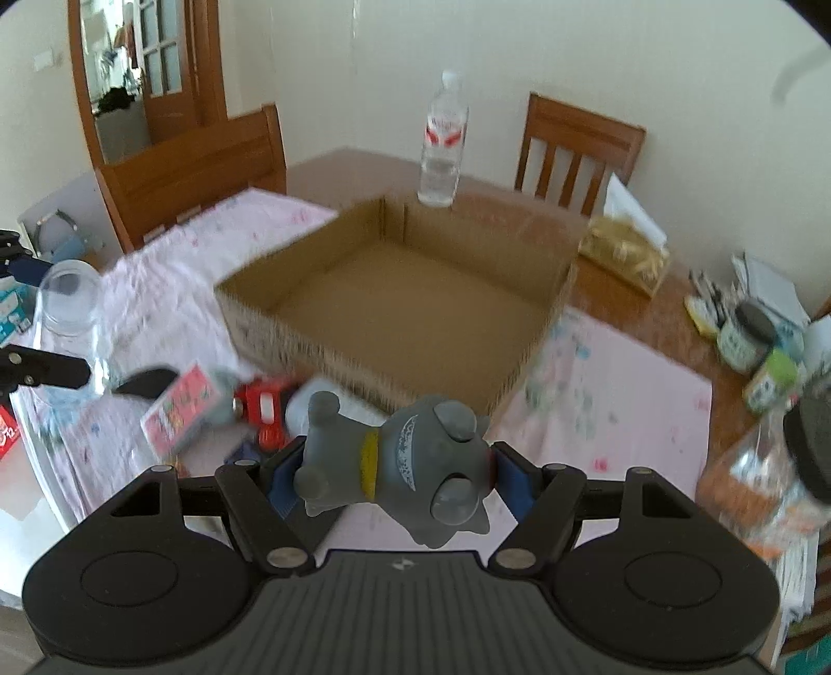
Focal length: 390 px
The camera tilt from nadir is 45°.
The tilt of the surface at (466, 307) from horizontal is 0°.
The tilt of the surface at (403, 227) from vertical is 4°.
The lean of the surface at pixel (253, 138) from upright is 14°.
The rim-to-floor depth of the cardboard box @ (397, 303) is 2.6 in.
